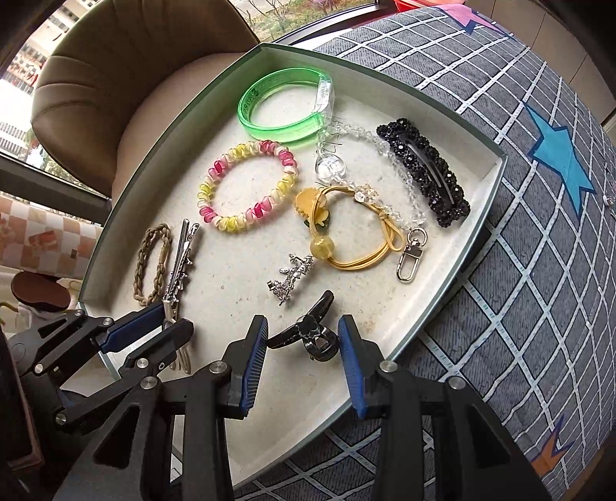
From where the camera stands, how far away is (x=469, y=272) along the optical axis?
0.121 meters

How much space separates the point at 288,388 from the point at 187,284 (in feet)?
0.323

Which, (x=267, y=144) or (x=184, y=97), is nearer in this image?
(x=267, y=144)

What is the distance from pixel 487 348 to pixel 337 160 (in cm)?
15.9

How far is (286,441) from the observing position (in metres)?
0.127

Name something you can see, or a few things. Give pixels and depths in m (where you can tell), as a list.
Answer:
- pink-yellow coil bracelet (246,185)
- green bangle (285,108)
- silver charm (293,278): 0.135 m
- checked tablecloth (539,270)
- shallow grey-green tray (477,227): 0.092 m
- yellow hair tie (347,239)

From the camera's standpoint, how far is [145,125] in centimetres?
38.6

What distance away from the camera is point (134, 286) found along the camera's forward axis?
0.161 metres

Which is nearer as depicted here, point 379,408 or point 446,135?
point 379,408

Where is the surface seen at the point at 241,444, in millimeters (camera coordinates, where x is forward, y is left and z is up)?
(135, 45, -136)

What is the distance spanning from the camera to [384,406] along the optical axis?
0.065 metres

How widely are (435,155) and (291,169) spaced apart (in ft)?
0.308

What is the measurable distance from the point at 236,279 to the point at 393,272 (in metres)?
0.096

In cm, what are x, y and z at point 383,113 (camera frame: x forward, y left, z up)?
(14.0, -5.9, 10.9)

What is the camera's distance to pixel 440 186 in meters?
0.122

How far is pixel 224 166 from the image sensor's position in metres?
0.157

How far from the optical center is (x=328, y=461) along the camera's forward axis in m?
0.122

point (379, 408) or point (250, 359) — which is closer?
point (379, 408)
